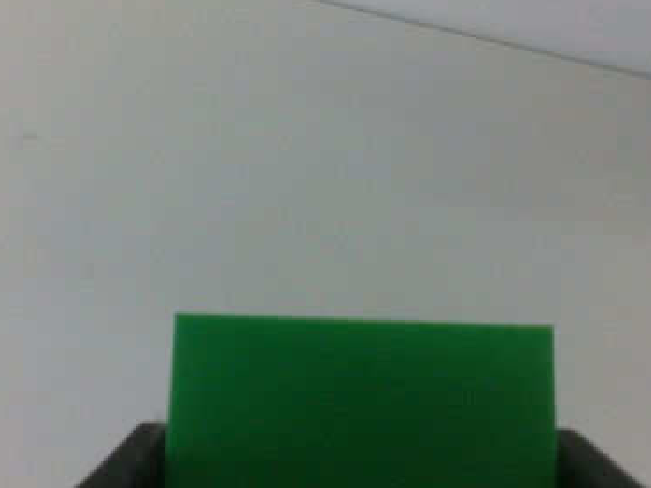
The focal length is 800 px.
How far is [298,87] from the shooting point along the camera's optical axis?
0.416 metres

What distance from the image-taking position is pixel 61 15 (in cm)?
41.6

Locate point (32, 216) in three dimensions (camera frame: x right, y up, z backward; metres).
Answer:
(-0.136, 0.013, -0.368)

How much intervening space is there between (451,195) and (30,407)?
0.721 feet

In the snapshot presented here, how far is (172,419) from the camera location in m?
0.102

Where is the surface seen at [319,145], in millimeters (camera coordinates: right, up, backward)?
(-3, 49, -403)

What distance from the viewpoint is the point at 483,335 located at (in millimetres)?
107

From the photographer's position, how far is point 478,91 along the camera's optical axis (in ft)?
1.409

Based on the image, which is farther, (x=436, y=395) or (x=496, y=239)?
(x=496, y=239)

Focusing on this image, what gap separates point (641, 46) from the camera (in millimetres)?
428

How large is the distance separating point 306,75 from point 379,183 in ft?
0.235

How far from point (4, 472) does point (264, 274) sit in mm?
139

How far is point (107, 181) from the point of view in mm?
380

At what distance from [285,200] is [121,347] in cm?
10.5

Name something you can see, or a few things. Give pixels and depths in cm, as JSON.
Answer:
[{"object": "green cube", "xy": [358, 448], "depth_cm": 10.2}]

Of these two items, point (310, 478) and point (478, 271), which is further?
point (478, 271)

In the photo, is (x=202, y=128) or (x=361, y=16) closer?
(x=202, y=128)

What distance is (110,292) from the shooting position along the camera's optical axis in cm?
35.7
